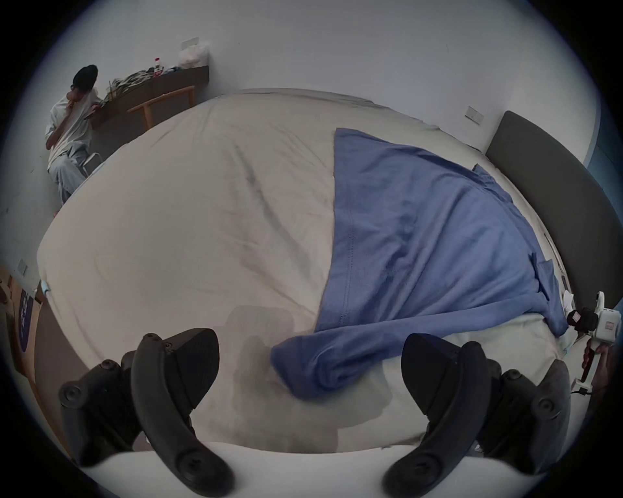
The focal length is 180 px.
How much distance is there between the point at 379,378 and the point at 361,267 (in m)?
0.105

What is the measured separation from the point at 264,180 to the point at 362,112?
0.702 meters

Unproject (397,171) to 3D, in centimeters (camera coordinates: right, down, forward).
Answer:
(16.0, -14.5, 29.9)

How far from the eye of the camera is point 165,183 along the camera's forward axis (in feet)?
0.740

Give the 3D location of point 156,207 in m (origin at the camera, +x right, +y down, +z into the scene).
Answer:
(-0.217, -0.058, 0.194)

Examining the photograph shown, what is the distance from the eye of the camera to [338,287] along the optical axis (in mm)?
162

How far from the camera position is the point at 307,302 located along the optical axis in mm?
151

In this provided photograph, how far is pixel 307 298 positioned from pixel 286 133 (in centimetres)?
37.1

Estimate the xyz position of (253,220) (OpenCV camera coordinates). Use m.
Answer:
(-0.065, -0.032, 0.197)

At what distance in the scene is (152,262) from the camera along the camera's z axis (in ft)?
0.493

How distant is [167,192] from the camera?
213 millimetres

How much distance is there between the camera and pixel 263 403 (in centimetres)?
10.2

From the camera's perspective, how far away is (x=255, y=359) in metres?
0.121

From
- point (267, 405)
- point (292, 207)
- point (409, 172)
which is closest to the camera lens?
point (267, 405)

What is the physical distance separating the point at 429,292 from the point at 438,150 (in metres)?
0.638

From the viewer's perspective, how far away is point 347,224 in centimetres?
20.7

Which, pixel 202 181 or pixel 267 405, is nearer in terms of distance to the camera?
pixel 267 405

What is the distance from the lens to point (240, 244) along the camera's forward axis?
176 millimetres

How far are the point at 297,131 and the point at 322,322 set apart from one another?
404 mm

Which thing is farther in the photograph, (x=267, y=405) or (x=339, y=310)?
(x=339, y=310)

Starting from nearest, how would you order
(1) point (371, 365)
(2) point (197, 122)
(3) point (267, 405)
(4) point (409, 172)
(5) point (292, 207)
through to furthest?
(3) point (267, 405)
(1) point (371, 365)
(5) point (292, 207)
(4) point (409, 172)
(2) point (197, 122)

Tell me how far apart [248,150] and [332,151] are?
0.520 ft

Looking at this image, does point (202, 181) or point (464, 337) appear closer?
point (464, 337)
